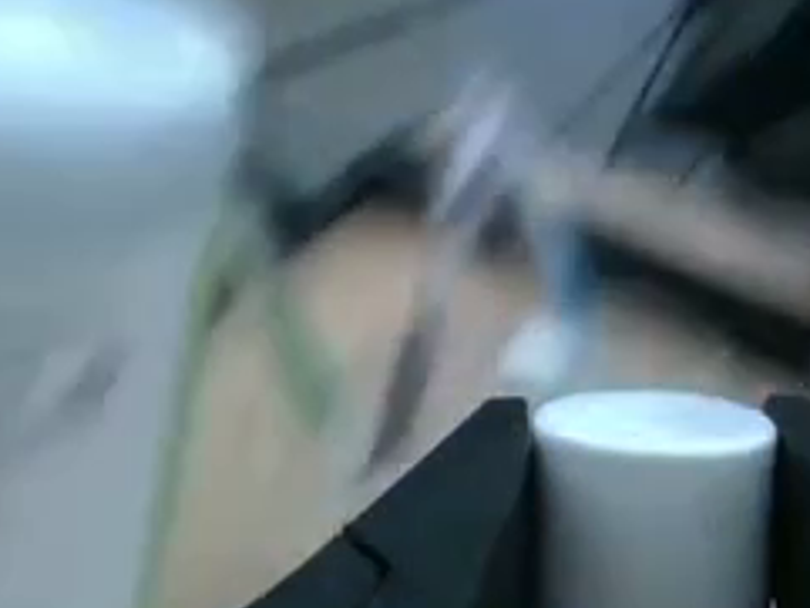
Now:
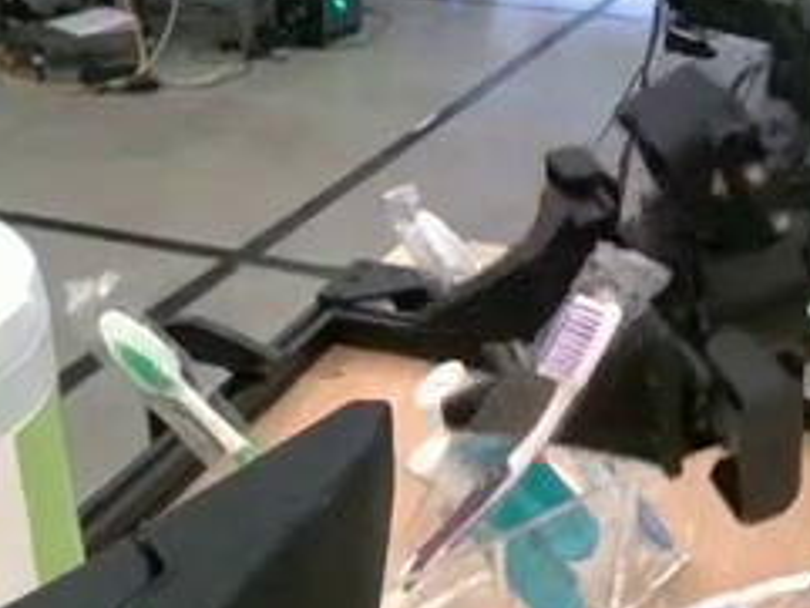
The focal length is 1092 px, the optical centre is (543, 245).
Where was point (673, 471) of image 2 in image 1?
hidden
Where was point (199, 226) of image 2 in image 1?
hidden
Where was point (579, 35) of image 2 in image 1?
out of view
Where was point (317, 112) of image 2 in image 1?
out of view
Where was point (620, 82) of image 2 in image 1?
[623, 11]
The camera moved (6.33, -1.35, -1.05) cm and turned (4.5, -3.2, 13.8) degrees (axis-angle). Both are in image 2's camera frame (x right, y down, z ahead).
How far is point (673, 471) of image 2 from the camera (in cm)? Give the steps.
Match in image 1: hidden, so can't triangulate
Estimated depth ~ 36.5 cm
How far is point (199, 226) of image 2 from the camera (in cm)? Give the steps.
Match in image 1: hidden, so can't triangulate
Estimated depth ~ 289.9 cm
